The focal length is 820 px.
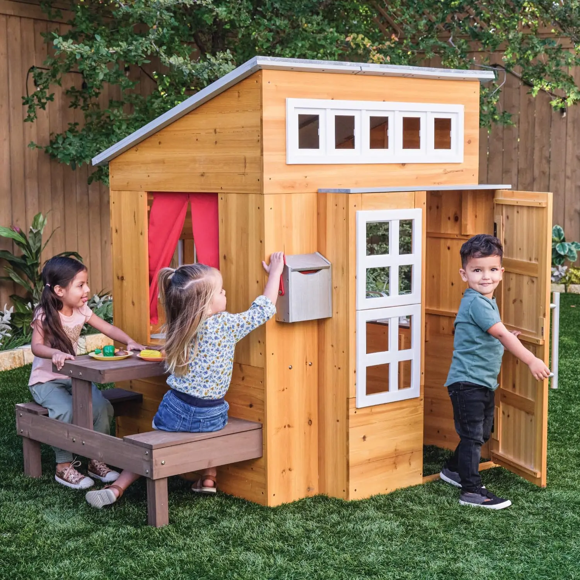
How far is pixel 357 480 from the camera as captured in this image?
4305 mm

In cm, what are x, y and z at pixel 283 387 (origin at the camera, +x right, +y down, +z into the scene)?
(-3, 51, 423)

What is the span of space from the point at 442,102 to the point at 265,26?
12.1ft

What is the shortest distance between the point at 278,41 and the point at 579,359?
4.29 m

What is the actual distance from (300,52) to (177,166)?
11.6 ft

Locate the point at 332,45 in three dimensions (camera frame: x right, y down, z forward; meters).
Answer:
(0.42, -2.38, 7.92)

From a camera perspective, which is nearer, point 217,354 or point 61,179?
point 217,354

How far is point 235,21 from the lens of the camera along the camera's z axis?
7.83 m

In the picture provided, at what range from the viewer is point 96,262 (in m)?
9.14

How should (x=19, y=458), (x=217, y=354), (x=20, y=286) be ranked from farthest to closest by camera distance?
(x=20, y=286)
(x=19, y=458)
(x=217, y=354)

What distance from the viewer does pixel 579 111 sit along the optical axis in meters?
10.9

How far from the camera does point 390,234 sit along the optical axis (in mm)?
4328

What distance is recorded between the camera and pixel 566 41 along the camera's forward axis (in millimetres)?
10789

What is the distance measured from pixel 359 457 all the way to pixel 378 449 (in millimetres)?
145

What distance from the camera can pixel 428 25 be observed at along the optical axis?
27.7 feet

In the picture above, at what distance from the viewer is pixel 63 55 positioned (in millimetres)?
8398

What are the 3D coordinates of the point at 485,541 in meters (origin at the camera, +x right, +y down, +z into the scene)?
(0.91, 1.17, 3.79)

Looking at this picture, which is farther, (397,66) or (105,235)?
(105,235)

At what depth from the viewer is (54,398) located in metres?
4.77

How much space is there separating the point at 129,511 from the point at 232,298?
122 centimetres

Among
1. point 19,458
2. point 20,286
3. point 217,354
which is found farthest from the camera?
point 20,286

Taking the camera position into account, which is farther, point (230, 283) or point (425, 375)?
point (425, 375)

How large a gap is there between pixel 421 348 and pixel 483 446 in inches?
35.8
